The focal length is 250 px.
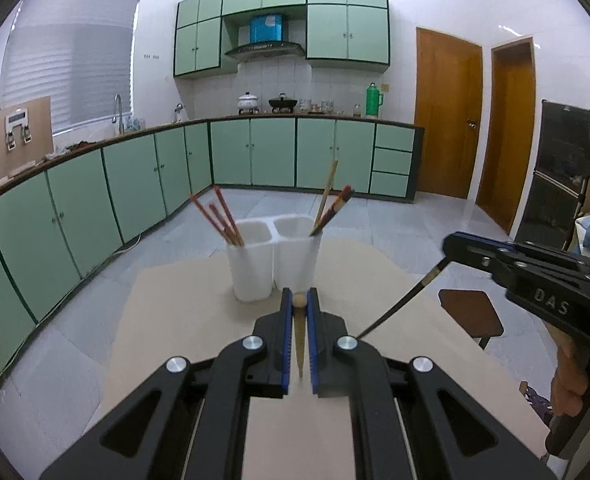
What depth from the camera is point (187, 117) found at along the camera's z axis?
2502mm

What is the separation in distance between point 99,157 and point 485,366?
70.74 inches

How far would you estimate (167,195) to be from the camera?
1.776 meters

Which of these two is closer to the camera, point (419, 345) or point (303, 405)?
point (303, 405)

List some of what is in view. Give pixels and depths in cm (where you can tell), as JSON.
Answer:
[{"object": "black chopstick", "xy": [400, 306]}, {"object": "white two-compartment utensil holder", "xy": [273, 254], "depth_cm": 36.2}, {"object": "light wooden chopstick", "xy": [299, 334], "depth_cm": 12.2}, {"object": "beige table", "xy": [186, 306], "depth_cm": 37.8}]

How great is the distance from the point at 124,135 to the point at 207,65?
4.543ft

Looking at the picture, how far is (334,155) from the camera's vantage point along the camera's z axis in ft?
6.974

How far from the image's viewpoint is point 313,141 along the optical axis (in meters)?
2.106

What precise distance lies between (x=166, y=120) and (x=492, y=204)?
3.810 metres

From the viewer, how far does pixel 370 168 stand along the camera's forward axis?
2.111 meters

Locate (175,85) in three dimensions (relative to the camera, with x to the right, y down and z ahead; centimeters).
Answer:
(-138.2, -175.3, 215.2)

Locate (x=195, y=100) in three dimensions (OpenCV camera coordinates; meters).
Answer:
(-1.274, -1.763, 2.570)

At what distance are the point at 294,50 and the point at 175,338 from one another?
254.2 cm

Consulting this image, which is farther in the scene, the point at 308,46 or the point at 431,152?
the point at 431,152

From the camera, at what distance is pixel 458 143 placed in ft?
7.224

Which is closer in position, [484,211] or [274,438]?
[274,438]

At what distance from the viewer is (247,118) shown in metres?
2.114

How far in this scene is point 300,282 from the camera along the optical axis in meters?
0.409
